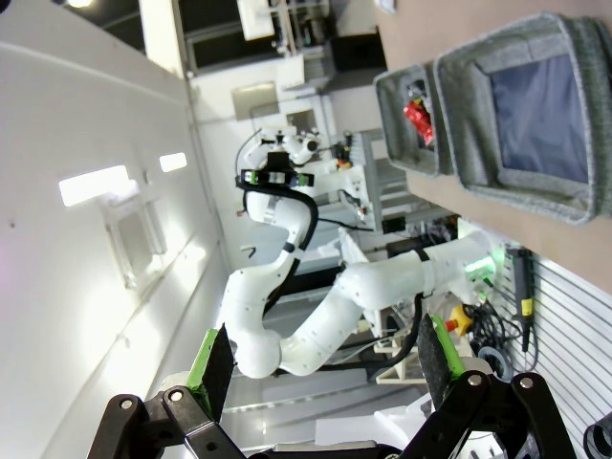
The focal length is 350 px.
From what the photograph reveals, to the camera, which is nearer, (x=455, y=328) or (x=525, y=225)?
(x=525, y=225)

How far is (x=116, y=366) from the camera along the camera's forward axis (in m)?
2.01

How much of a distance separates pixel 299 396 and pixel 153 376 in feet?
6.92

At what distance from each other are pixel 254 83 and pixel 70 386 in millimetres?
5286

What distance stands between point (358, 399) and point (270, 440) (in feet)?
3.80

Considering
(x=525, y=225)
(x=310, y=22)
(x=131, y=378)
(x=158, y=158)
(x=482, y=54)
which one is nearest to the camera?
(x=482, y=54)

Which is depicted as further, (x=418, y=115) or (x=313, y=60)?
(x=313, y=60)

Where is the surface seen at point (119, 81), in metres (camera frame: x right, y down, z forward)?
(-1.798, -1.514, 2.822)

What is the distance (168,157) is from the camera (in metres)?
4.03

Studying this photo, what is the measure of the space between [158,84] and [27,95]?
8.915 ft

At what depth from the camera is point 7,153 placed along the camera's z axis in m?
1.32

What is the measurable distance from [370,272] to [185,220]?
150.48 inches

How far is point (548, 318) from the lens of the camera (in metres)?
0.62

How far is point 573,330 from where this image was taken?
21.17 inches

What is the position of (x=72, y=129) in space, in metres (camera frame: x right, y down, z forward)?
(-1.645, -0.768, 2.009)

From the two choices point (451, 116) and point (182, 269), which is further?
point (182, 269)

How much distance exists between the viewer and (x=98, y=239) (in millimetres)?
2194

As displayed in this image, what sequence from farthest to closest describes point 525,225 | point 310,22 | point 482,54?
1. point 310,22
2. point 525,225
3. point 482,54

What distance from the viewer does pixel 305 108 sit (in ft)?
18.37

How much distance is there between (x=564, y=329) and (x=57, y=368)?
83.73 inches

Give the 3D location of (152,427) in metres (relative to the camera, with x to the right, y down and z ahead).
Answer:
(-0.049, 0.061, 0.093)

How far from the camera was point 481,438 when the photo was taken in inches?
31.01

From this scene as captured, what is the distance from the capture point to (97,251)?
2149 mm
